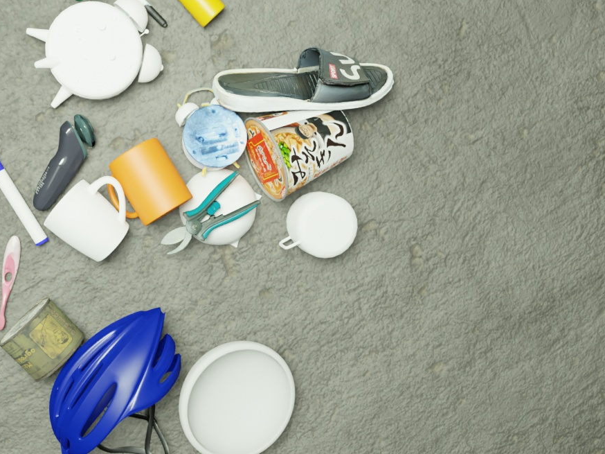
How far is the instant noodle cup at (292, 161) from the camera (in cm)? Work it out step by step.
Edges: (246, 150), (353, 150)
Actual size across the view: about 15.1 cm
Size in the image = 353 - 246 = 107 px
Focal length: about 640 px
Distance from the camera = focal length * actual size / size in the image = 640 * 15.1 / 107 = 90.3 cm
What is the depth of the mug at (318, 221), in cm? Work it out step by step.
Edges: (286, 225), (358, 225)
Actual size across the view: about 10.6 cm
Size in the image = 358 - 286 = 72 px
Distance from the camera = focal length * actual size / size in the image = 640 * 10.6 / 72 = 94.2 cm
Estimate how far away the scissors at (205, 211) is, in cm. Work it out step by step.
Edges: (161, 242), (261, 195)
Actual size across the view: about 15.2 cm
Size in the image = sqrt((261 - 161)^2 + (242 - 195)^2) = 110 px
Distance from the camera = focal length * actual size / size in the image = 640 * 15.2 / 110 = 88.4 cm
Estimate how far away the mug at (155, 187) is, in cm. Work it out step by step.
Edges: (126, 151), (165, 214)
Actual size across the view: about 10.3 cm
Size in the image = sqrt((165 - 126)^2 + (214 - 151)^2) = 74 px
Distance from the camera = focal length * actual size / size in the image = 640 * 10.3 / 74 = 89.1 cm
